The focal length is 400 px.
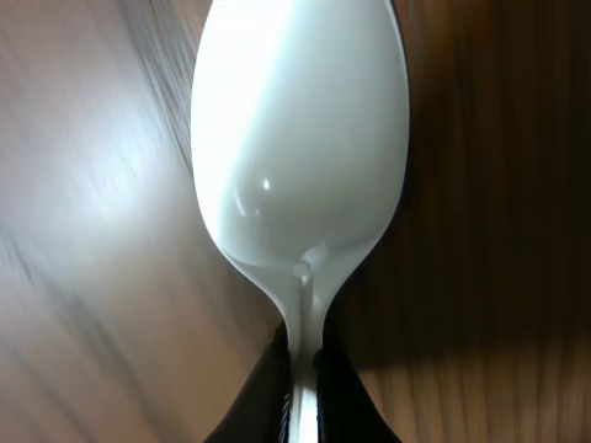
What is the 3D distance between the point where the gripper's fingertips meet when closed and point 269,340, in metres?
0.008

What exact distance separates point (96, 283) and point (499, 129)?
0.088m

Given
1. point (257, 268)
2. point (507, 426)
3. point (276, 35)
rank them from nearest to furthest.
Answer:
1. point (276, 35)
2. point (257, 268)
3. point (507, 426)

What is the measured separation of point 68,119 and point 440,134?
67 mm

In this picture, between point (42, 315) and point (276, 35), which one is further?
point (42, 315)

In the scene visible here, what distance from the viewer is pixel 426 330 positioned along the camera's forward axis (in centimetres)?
9.3

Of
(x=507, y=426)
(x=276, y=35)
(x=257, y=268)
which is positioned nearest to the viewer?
(x=276, y=35)

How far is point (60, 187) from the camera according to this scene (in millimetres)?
78

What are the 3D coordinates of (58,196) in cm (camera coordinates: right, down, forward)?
(-4.7, -0.5, 7.9)

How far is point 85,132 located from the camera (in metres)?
0.073

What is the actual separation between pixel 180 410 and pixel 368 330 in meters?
0.057

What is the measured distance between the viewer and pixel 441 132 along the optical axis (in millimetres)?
71

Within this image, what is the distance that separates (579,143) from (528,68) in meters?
0.018

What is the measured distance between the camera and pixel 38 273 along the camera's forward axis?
0.088 metres

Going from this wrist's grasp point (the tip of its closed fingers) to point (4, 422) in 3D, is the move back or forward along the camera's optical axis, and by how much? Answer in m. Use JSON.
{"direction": "forward", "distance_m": 0.018}

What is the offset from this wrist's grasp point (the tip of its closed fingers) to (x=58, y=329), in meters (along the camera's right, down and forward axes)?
(-0.057, -0.008, 0.001)

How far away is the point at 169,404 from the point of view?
10.8 centimetres

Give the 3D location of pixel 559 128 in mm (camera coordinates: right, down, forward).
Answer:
(47, -16, 70)

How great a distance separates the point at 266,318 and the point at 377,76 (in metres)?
0.057

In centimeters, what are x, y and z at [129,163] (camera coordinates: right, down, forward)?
(-3.1, -1.1, 7.5)

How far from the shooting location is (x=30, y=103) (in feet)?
0.232

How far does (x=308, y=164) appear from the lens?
7.2 centimetres

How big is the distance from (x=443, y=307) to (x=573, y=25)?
5.8cm

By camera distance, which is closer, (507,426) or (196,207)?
(196,207)

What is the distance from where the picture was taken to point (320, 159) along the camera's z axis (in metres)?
0.072

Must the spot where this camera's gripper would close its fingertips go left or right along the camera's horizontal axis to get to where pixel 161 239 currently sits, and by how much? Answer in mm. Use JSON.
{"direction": "left", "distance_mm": 27}

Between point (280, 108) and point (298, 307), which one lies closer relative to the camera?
point (280, 108)
